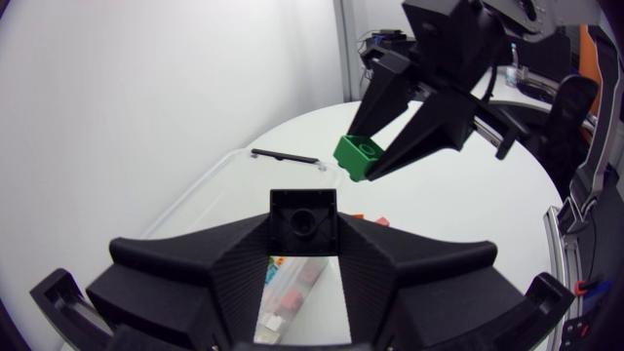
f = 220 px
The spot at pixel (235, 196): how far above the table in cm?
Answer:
11.7 cm
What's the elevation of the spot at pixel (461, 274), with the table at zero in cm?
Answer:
29.3 cm
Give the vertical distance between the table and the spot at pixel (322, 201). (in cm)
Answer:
26.6 cm
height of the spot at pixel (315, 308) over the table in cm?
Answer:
0.0 cm
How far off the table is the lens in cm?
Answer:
34.2 cm
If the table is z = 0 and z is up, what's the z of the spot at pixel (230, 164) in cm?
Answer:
16.6 cm
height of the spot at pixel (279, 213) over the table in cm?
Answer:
26.6 cm
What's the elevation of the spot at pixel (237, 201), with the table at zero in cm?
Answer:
10.7 cm
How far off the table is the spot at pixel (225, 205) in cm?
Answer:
11.8 cm
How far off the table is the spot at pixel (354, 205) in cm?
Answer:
0.0 cm
